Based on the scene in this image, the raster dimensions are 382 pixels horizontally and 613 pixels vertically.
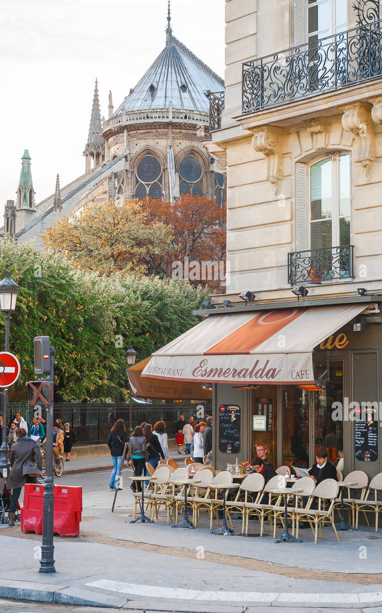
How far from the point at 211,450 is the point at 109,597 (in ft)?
37.9

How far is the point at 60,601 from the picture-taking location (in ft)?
30.5

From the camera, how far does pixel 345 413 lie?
1467cm

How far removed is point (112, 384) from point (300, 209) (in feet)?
59.0

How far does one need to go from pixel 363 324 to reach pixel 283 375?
1962 mm

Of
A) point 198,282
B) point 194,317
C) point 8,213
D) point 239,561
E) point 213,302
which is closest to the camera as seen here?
point 239,561

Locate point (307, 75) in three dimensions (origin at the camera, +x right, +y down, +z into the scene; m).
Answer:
(2.16, -4.30, 15.53)

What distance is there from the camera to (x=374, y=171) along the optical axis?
14786mm

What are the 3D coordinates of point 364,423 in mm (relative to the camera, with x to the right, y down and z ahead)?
(2979, 2000, 14372)

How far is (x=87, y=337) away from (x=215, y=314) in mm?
15158

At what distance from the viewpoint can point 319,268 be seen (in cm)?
1559

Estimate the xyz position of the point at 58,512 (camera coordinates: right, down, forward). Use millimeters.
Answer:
(-2131, 3310, 13551)

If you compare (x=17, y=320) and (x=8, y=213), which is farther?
(x=8, y=213)

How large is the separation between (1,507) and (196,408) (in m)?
25.5

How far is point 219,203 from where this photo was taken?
61.0 metres

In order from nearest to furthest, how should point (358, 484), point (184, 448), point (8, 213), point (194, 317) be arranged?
point (358, 484) → point (184, 448) → point (194, 317) → point (8, 213)

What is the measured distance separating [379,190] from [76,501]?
737cm

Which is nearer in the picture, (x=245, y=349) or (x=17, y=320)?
(x=245, y=349)

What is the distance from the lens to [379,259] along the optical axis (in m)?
14.6

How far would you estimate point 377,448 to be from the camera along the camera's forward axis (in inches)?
557

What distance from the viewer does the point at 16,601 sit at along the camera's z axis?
941cm

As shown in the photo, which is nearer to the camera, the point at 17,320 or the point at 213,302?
the point at 213,302

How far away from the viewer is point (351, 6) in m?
15.3
